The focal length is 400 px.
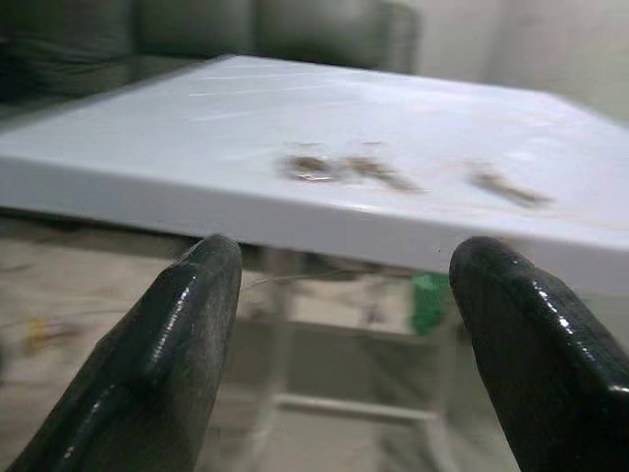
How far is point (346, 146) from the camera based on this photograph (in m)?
0.360

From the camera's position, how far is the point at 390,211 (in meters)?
0.261

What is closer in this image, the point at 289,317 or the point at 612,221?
the point at 612,221

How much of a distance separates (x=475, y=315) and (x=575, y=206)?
0.276 meters

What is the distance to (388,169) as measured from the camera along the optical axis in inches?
12.65

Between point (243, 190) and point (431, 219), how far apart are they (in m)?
0.128

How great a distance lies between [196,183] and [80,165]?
0.080 metres

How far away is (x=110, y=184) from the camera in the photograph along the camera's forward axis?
0.896ft

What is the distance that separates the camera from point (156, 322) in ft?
0.204

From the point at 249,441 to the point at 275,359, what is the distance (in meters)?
0.207

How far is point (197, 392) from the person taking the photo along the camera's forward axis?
68 mm

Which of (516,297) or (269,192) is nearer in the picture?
(516,297)

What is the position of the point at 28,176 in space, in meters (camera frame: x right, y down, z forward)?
(-0.197, -0.036, 0.274)

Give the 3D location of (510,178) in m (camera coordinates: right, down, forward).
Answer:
(0.172, -0.043, 0.339)

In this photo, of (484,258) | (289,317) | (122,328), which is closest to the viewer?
(122,328)

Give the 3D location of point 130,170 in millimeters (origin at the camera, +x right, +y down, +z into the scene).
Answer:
(-124, -40, 270)

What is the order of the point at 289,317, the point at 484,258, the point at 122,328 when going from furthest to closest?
the point at 289,317 > the point at 484,258 > the point at 122,328

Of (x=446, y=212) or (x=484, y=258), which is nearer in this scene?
(x=484, y=258)

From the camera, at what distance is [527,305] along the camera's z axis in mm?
68

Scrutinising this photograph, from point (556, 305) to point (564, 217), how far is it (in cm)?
26.3

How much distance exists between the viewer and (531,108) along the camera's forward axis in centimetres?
69.0

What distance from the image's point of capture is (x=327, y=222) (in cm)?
26.9

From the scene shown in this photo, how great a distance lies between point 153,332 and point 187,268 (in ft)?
0.056
